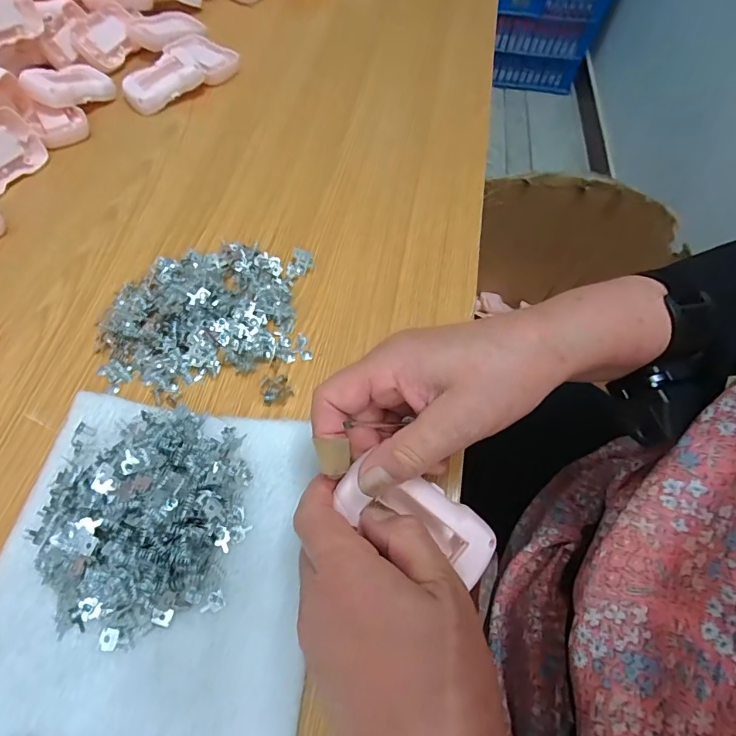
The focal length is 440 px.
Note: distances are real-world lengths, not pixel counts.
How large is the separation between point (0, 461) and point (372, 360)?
0.871ft

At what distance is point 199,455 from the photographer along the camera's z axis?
27.2cm

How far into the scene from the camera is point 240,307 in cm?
33.9

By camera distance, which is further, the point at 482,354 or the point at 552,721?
the point at 552,721

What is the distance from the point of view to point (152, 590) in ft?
0.761

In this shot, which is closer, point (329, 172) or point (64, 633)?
point (64, 633)

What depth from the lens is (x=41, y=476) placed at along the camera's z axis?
275 mm

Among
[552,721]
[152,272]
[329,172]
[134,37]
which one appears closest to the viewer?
[552,721]

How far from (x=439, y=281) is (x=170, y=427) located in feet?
0.804

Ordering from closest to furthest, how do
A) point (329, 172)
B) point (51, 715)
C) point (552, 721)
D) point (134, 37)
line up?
1. point (51, 715)
2. point (552, 721)
3. point (329, 172)
4. point (134, 37)

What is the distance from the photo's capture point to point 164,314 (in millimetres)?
330

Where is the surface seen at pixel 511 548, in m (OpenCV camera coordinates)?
(0.120, 0.153, 0.382)

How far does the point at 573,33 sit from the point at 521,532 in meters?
1.894

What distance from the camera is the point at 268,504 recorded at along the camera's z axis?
275 millimetres

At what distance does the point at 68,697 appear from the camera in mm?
220

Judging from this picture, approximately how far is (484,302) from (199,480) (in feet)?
3.646

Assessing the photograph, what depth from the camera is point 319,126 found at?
0.511 m

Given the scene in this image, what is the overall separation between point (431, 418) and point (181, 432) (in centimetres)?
16.6

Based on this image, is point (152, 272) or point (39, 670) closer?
point (39, 670)

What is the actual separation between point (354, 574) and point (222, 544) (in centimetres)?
10.9

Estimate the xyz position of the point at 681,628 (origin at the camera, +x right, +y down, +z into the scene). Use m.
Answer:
(0.151, 0.126, 0.224)

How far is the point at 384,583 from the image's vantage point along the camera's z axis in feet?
0.601

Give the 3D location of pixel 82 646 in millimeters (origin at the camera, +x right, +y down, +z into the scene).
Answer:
(-154, 150, 231)
